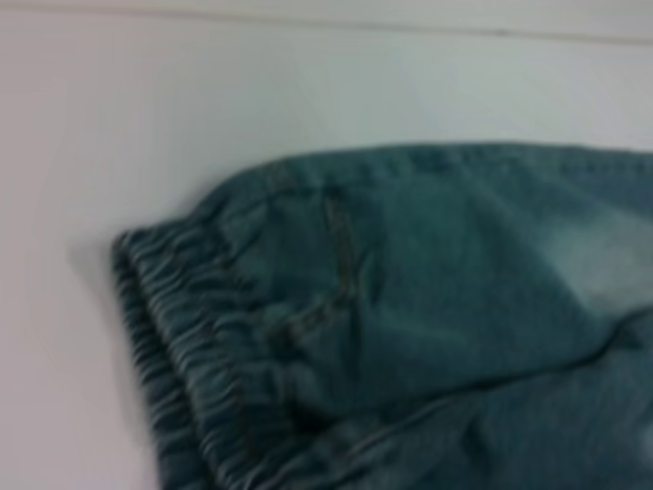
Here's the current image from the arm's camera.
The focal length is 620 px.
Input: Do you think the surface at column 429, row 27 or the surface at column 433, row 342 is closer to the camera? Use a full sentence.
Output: Measured from the camera, the closer of the surface at column 429, row 27 and the surface at column 433, row 342 is the surface at column 433, row 342.
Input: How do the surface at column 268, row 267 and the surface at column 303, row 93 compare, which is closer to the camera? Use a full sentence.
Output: Of the surface at column 268, row 267 and the surface at column 303, row 93, nearest the camera position is the surface at column 268, row 267.
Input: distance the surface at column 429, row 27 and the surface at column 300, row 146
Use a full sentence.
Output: The surface at column 429, row 27 and the surface at column 300, row 146 sit about 18.9 centimetres from each other.
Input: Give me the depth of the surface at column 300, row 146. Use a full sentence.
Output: Along the camera's viewing axis, the surface at column 300, row 146 is 35.0 centimetres out.
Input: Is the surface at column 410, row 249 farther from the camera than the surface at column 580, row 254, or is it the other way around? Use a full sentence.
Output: As for the surface at column 410, row 249 and the surface at column 580, row 254, the farther away is the surface at column 580, row 254.
